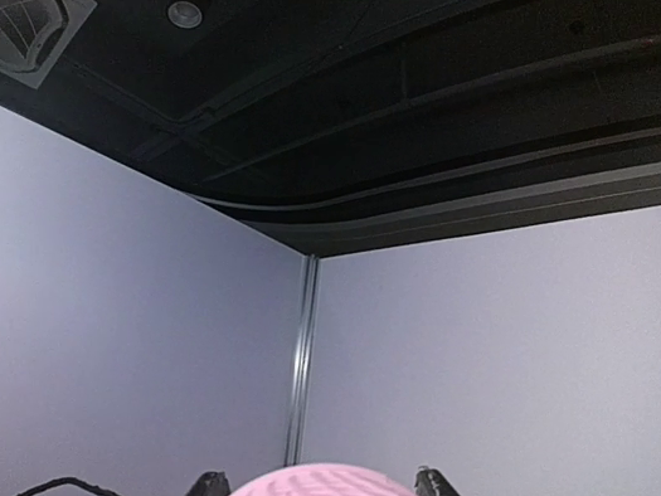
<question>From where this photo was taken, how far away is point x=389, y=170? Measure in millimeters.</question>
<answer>That's 3201 mm.</answer>
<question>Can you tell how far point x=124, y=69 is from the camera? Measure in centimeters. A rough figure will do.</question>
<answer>Around 195 cm.</answer>
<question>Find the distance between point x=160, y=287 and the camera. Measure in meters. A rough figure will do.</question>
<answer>The depth is 0.71 m.</answer>
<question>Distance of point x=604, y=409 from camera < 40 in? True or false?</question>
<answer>True.</answer>
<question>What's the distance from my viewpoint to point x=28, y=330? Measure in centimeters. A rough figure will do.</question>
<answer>Close to 51 cm.</answer>
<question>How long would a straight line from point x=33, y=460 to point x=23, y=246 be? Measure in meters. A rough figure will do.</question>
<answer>Around 0.33 m.</answer>
